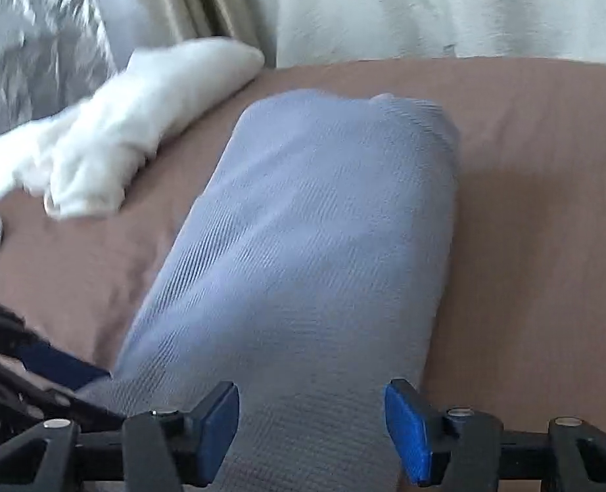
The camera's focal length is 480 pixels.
Out of the white cloth located at [133, 135] and pixel [59, 51], the one further from the camera is pixel [59, 51].
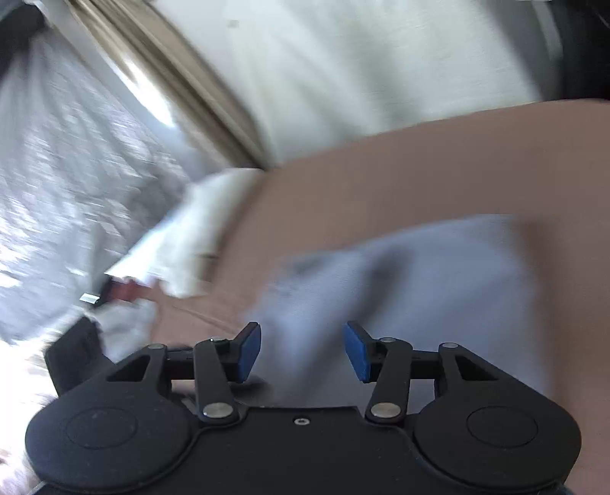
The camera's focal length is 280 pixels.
Out of pixel [228, 241] and the garment located at [439, 289], the one further from the camera is pixel [228, 241].
